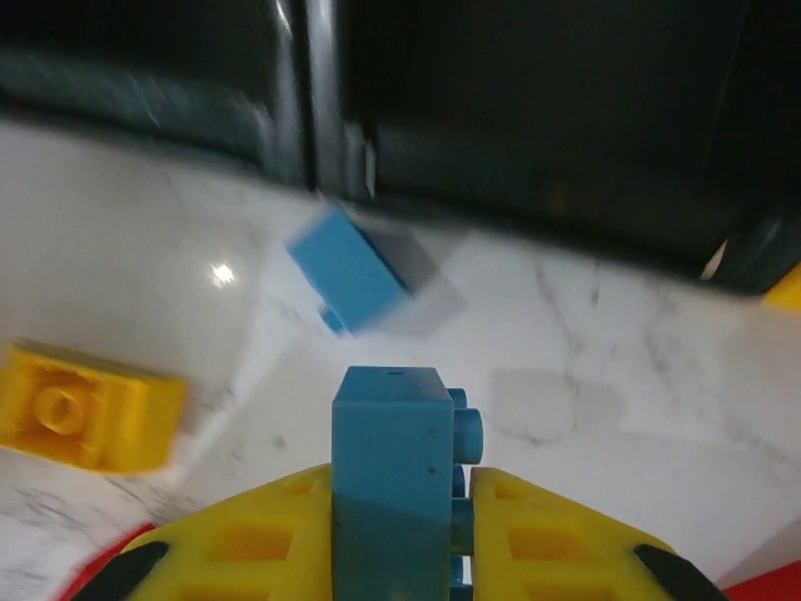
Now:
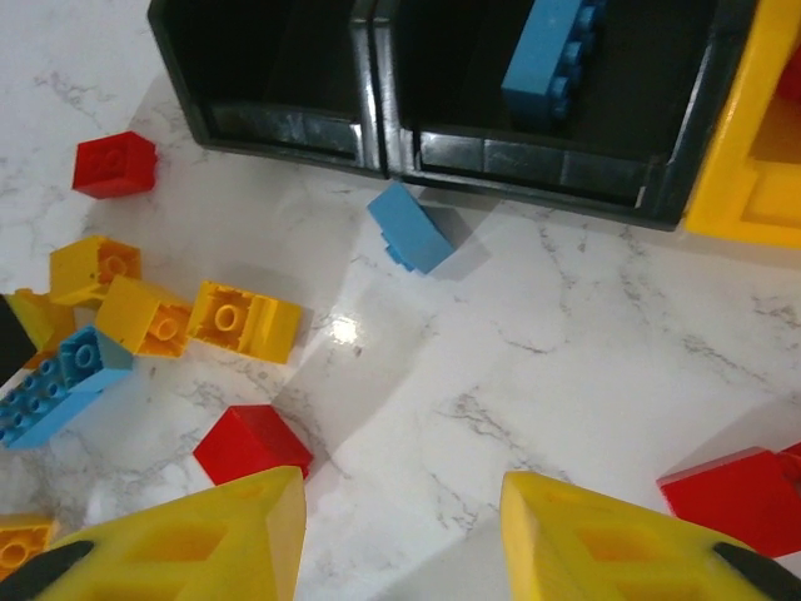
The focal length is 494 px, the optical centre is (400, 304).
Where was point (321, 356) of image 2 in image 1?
[221, 448]
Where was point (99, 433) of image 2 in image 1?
out of view
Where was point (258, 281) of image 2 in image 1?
[108, 333]
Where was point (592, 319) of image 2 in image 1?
[609, 397]
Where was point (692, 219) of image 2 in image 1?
[788, 293]
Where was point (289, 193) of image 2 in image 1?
[147, 195]
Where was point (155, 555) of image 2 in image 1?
on the gripper
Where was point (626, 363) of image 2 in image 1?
[653, 455]
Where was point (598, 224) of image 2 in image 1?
[615, 264]
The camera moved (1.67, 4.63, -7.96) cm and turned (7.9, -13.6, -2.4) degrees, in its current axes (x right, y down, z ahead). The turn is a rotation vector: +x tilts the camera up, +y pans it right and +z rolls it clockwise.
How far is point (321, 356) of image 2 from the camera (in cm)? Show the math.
In image 1: (221, 448)
Lens distortion: small
With the camera's turn undone = (221, 448) rotated by (-7.9, 13.6, 2.4) degrees = (333, 510)
Disparity in y = 510 - 356 = 154 px
Pixels from centre = 510 - 304 = 206 px
Depth = (focal length × move down - pixels from centre × move ahead) / disparity = (494 × 4.63 - 206 × (-7.96)) / 154 = (2287.22 - (-1639.76)) / 154 = 3926.98 / 154 = 25.5 cm
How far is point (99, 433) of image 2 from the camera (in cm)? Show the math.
In image 1: out of view, so can't triangulate
Depth by eye ≈ 29.8 cm
